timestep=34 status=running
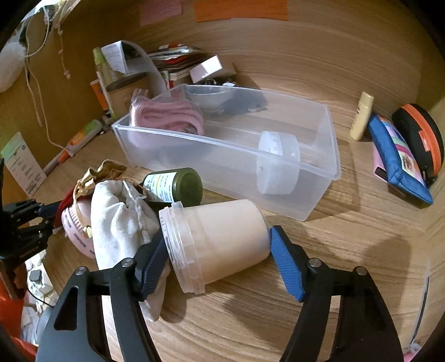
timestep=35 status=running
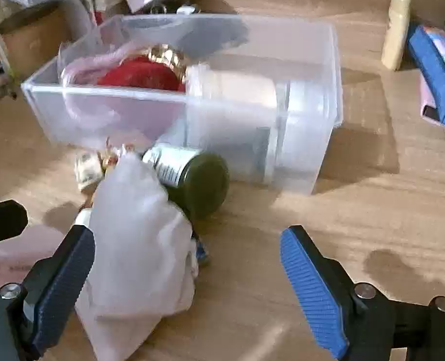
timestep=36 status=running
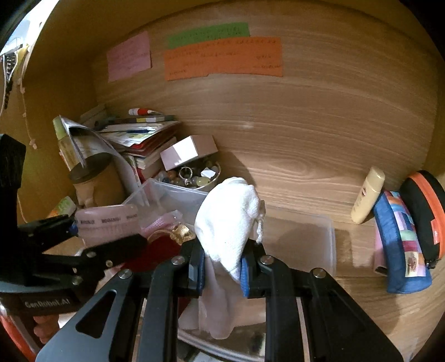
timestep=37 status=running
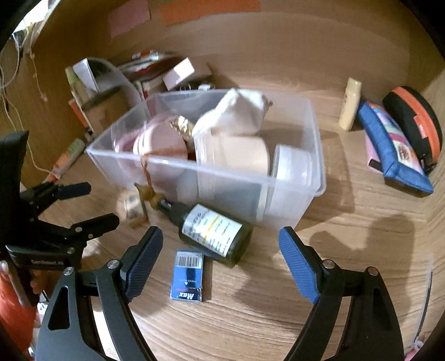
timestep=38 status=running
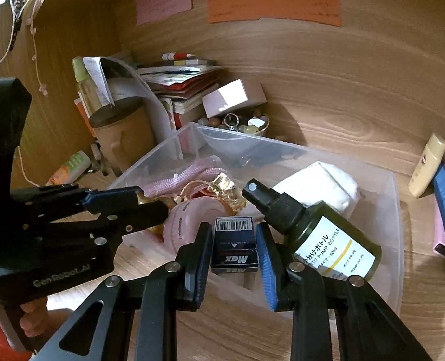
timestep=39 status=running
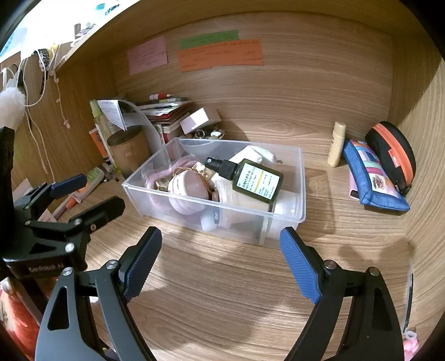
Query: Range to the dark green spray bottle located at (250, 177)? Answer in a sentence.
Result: From the look of it, the dark green spray bottle located at (250, 177) is 18.6 centimeters from the camera.
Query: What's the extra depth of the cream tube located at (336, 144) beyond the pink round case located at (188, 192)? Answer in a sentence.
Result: Relative to the pink round case located at (188, 192), the cream tube located at (336, 144) is further back by 7.1 centimeters.
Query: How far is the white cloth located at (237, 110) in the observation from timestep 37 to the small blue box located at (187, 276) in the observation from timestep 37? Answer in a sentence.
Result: The white cloth located at (237, 110) in the observation from timestep 37 and the small blue box located at (187, 276) in the observation from timestep 37 are 15.5 centimeters apart.
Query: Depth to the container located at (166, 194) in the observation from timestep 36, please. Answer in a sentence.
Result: The container located at (166, 194) in the observation from timestep 36 lies at roughly 25.1 centimeters from the camera.
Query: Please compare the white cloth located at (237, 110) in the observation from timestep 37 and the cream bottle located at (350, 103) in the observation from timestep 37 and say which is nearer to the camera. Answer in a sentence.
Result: Weighing the white cloth located at (237, 110) in the observation from timestep 37 against the cream bottle located at (350, 103) in the observation from timestep 37 for camera distance, the nearer is the white cloth.
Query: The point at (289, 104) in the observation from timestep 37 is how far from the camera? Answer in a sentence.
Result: Relative to the camera, the point at (289, 104) in the observation from timestep 37 sits at a depth of 20.1 centimeters.
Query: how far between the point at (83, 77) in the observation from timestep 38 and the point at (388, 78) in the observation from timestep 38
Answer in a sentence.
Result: The real-world distance between the point at (83, 77) in the observation from timestep 38 and the point at (388, 78) in the observation from timestep 38 is approximately 47.1 centimeters.
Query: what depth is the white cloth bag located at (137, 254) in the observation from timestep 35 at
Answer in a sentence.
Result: The distance between the lens and the white cloth bag located at (137, 254) in the observation from timestep 35 is 13.1 centimeters.
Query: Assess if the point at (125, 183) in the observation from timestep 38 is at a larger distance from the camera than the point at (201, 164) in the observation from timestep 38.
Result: Nope
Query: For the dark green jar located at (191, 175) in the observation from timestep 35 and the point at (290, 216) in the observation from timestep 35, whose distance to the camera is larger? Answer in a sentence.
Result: Of the dark green jar located at (191, 175) in the observation from timestep 35 and the point at (290, 216) in the observation from timestep 35, the one farther from the camera is the point at (290, 216) in the observation from timestep 35.
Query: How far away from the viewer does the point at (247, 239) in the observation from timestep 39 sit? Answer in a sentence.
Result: The point at (247, 239) in the observation from timestep 39 is at a depth of 22.1 centimeters.
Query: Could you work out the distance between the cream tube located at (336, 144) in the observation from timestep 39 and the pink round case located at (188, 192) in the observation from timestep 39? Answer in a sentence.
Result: The cream tube located at (336, 144) in the observation from timestep 39 and the pink round case located at (188, 192) in the observation from timestep 39 sit about 31.4 centimeters from each other.
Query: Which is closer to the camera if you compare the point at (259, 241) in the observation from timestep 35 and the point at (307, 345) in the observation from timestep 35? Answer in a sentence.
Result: Of the point at (259, 241) in the observation from timestep 35 and the point at (307, 345) in the observation from timestep 35, the one in front from the camera's view is the point at (307, 345) in the observation from timestep 35.
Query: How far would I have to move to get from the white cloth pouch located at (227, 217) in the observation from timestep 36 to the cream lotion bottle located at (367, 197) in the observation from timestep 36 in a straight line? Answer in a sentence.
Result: The white cloth pouch located at (227, 217) in the observation from timestep 36 and the cream lotion bottle located at (367, 197) in the observation from timestep 36 sit about 25.4 centimeters from each other.
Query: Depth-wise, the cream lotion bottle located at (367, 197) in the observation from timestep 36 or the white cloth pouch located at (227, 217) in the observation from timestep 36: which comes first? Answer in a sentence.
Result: Of the cream lotion bottle located at (367, 197) in the observation from timestep 36 and the white cloth pouch located at (227, 217) in the observation from timestep 36, the shallower in depth is the white cloth pouch.
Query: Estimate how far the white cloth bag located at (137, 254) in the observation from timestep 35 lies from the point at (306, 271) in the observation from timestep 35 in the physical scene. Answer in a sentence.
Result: The vector from the point at (306, 271) in the observation from timestep 35 to the white cloth bag located at (137, 254) in the observation from timestep 35 has a length of 7.6 centimeters.
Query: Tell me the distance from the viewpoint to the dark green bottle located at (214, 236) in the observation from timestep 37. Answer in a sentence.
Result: The dark green bottle located at (214, 236) in the observation from timestep 37 lies at roughly 12.3 centimeters from the camera.
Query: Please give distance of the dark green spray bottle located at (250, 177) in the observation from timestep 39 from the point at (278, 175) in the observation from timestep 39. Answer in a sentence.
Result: Going straight from the dark green spray bottle located at (250, 177) in the observation from timestep 39 to the point at (278, 175) in the observation from timestep 39 covers 3.2 centimeters.
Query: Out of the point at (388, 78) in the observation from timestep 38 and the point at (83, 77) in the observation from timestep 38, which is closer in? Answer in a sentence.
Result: The point at (388, 78) in the observation from timestep 38 and the point at (83, 77) in the observation from timestep 38 differ in depth, and the closer of them is the point at (388, 78) in the observation from timestep 38.
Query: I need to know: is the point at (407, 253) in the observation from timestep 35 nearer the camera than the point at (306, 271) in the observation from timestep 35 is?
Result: Nope
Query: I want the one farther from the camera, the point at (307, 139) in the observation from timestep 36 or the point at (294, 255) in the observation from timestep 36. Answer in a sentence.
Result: Between the point at (294, 255) in the observation from timestep 36 and the point at (307, 139) in the observation from timestep 36, the one that lies farther from the camera is the point at (307, 139) in the observation from timestep 36.
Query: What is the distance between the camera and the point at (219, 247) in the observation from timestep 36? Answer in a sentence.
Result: Seen from the camera, the point at (219, 247) in the observation from timestep 36 lies at a depth of 8.7 centimeters.
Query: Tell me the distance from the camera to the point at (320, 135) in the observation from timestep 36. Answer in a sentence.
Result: The range from the camera to the point at (320, 135) in the observation from timestep 36 is 23.0 centimeters.
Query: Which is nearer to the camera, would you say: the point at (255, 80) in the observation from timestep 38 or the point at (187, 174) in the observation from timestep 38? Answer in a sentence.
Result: Comparing the point at (255, 80) in the observation from timestep 38 with the point at (187, 174) in the observation from timestep 38, the nearer to the camera is the point at (187, 174) in the observation from timestep 38.
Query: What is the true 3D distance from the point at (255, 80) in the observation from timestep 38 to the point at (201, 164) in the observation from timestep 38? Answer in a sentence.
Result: The distance from the point at (255, 80) in the observation from timestep 38 to the point at (201, 164) in the observation from timestep 38 is 18.2 centimeters.
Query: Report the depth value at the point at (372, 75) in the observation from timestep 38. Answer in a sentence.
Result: The point at (372, 75) in the observation from timestep 38 appears at a camera distance of 19.1 centimeters.
